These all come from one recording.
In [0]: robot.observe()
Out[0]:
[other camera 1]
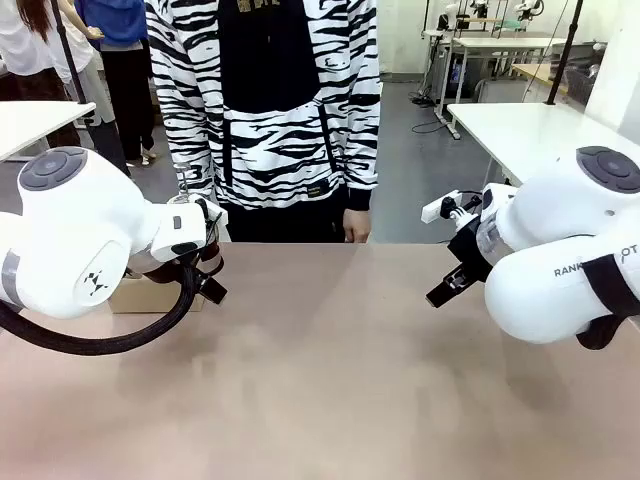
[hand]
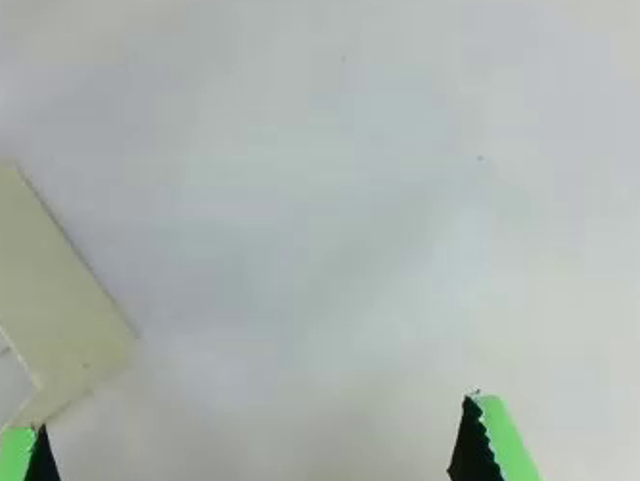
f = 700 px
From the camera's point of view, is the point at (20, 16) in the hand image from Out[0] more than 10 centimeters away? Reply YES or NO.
YES
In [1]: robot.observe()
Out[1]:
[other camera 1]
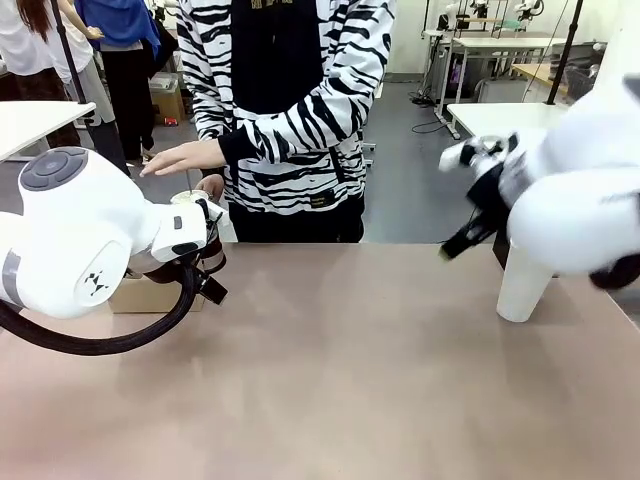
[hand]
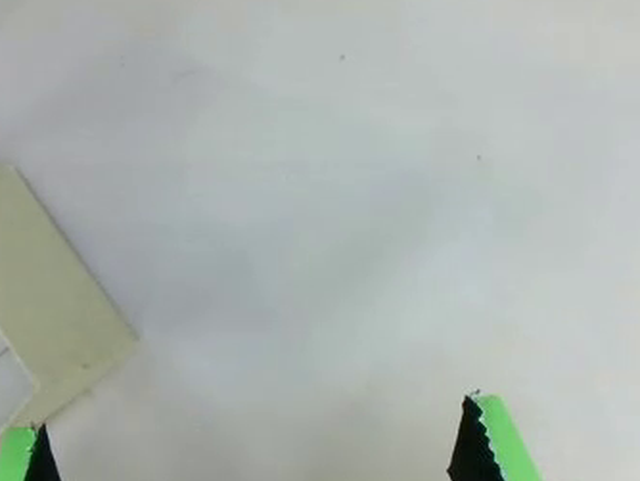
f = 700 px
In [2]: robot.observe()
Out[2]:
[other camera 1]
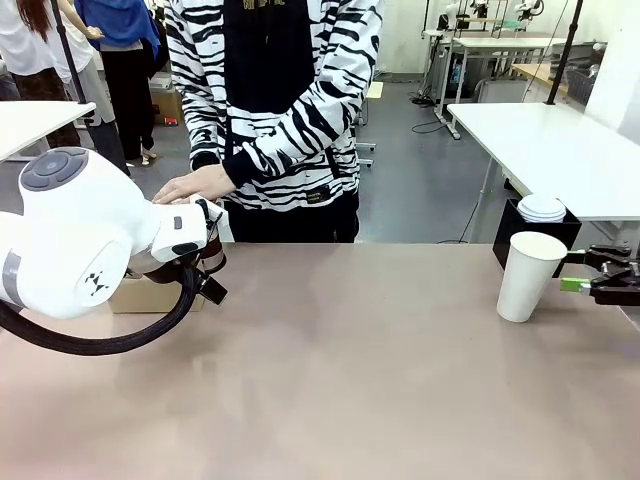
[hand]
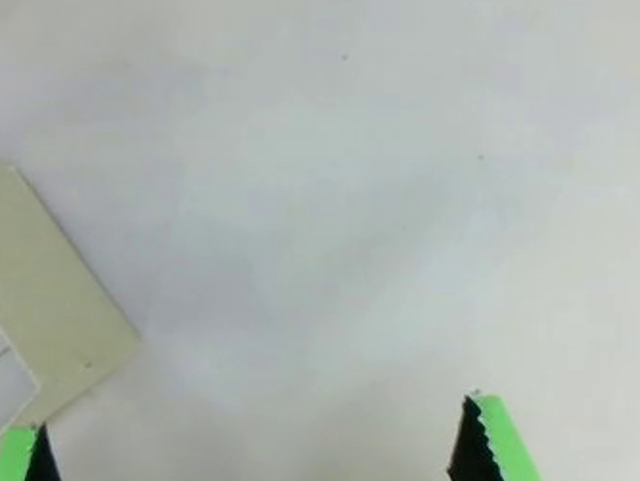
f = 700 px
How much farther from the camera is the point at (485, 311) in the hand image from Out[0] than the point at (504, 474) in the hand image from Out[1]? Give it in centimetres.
12.5 centimeters
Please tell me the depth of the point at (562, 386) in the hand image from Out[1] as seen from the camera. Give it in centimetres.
23.4 centimeters
